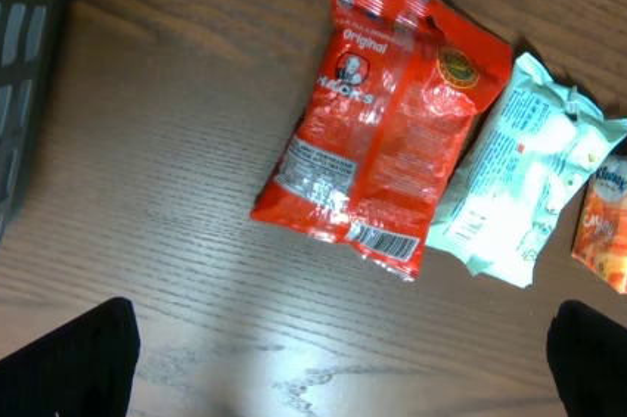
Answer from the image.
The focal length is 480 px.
Say the move that gets the fingers lined up with the red snack bag at pixel (416, 67). Measure in meters. Use signs: + is left and up.
Answer: -0.042, +0.002
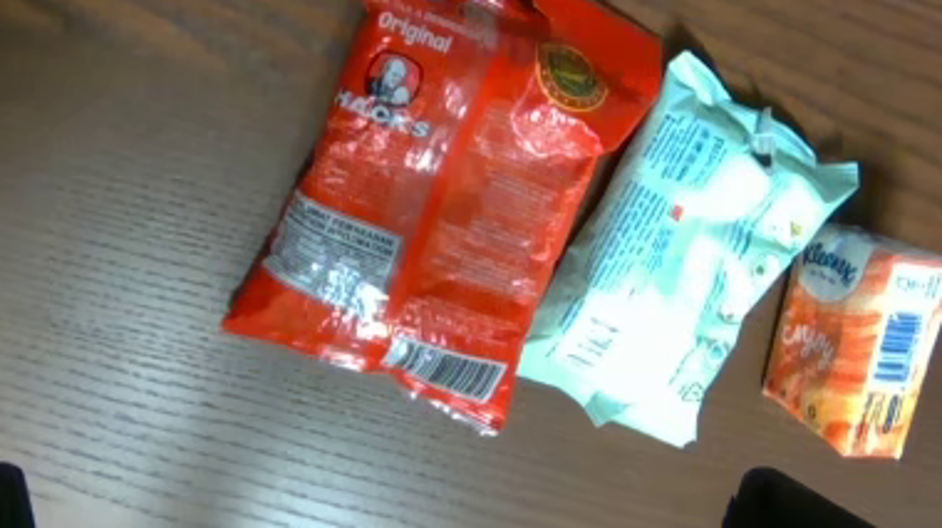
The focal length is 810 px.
Say the move that gets the fingers lined up with the snack bag at pixel (501, 75). Measure in meters. Count left and up as positive.
Answer: -0.042, +0.002
